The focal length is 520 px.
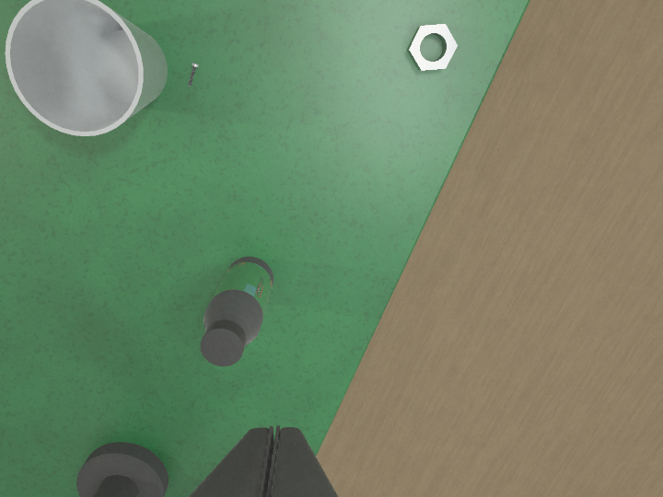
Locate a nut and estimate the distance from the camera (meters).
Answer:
(446, 43), 0.400 meters

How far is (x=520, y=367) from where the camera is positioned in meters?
1.568

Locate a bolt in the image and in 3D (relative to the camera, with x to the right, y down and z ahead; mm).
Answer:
(192, 73), at (-112, -141, 419)

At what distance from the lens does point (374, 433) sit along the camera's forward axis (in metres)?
1.650

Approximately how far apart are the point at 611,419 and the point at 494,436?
36.6 centimetres

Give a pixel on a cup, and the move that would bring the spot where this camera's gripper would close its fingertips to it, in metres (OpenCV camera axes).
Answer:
(82, 65), offset (-0.181, -0.182, 0.292)

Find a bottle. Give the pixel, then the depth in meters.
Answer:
(236, 310), 0.381 meters

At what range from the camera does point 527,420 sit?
1.629 meters

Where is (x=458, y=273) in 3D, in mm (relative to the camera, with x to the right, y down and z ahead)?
(357, 71, 1471)

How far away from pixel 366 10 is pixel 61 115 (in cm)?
23.8

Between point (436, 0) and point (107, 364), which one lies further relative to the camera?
point (107, 364)

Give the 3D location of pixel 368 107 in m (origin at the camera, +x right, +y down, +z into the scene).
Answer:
(0.031, -0.117, 0.430)

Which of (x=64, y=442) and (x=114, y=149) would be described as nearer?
(x=114, y=149)

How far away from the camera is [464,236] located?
1.435 metres

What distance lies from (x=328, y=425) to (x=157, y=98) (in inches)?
13.84

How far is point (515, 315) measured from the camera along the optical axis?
1.512 meters

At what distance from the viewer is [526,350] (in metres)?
1.549

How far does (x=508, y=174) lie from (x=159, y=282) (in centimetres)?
111.6

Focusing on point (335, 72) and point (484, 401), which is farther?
point (484, 401)

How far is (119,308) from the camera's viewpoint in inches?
19.38

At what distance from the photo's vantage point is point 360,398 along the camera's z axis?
1608 mm
